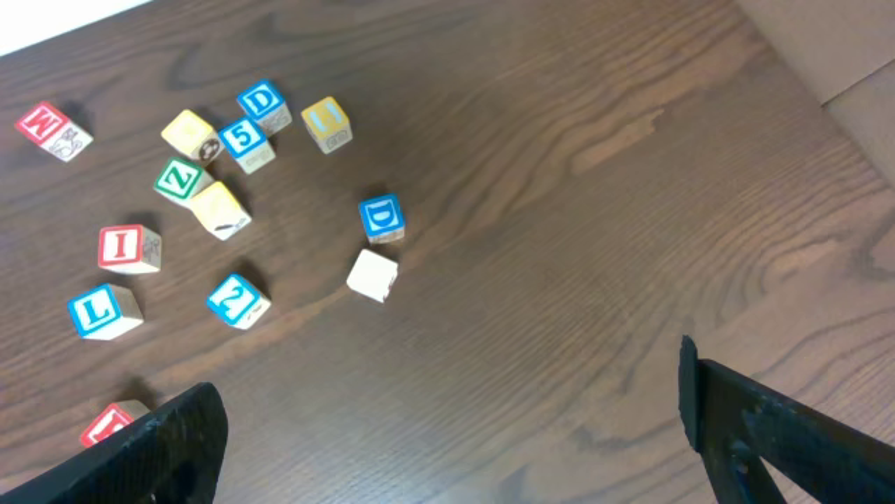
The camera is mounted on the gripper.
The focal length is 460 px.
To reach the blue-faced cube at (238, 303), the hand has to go left.
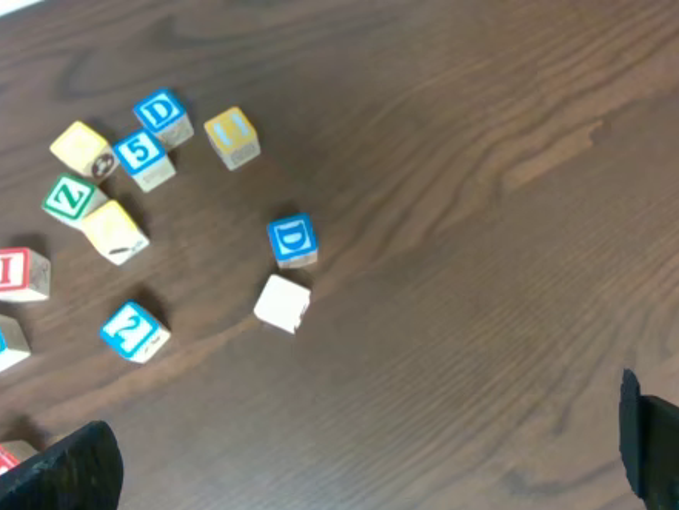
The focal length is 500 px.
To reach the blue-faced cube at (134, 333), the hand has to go left.
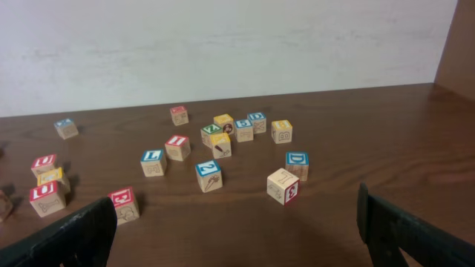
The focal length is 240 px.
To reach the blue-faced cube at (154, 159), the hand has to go left.
